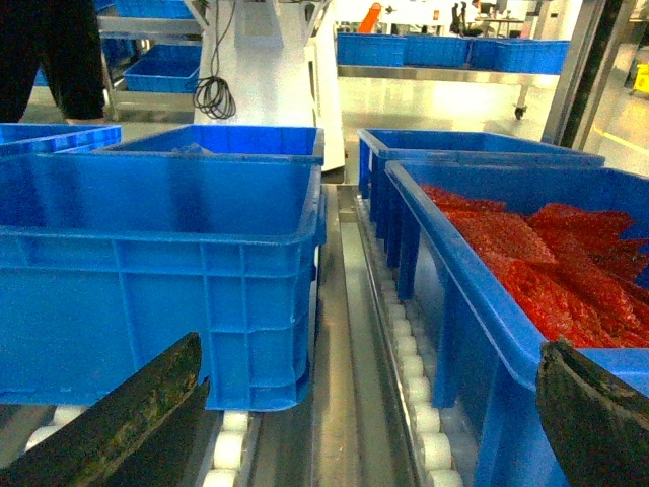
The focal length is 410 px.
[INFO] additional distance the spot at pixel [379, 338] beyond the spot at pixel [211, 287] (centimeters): 21.3
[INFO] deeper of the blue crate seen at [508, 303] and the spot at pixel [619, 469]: blue crate seen at [508, 303]
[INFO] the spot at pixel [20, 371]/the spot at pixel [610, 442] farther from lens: spot at pixel [20, 371]
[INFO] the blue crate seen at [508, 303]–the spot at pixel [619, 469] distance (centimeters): 15.4
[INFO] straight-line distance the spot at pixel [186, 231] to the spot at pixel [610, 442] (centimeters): 61.9
